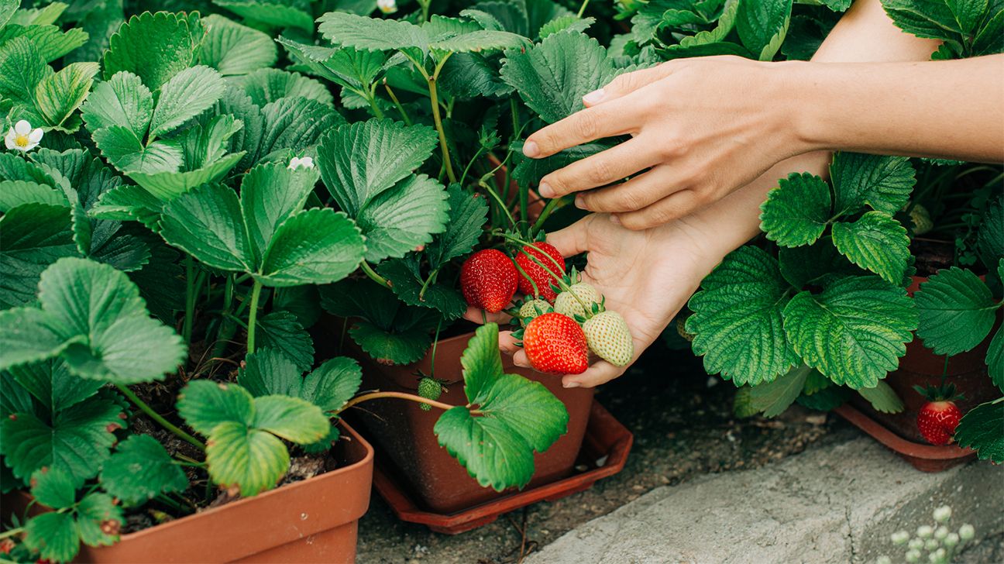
So how far away from us is the strawberry cluster in this picture?
Answer: 31.5 inches
Work out how far the strawberry cluster located at (548,308) is from the red strawberry located at (556,344).
Answer: 2.2 inches
Give me the depth of the red strawberry located at (556,344).
Answer: 29.5 inches
In terms of distance from the camera, does the spot at (111,205) exceed the spot at (626,255)?
Answer: nope
what depth is the spot at (134,40) at
Answer: 32.2 inches
distance from the spot at (626,255) to the spot at (938,313)?
Answer: 8.5 inches
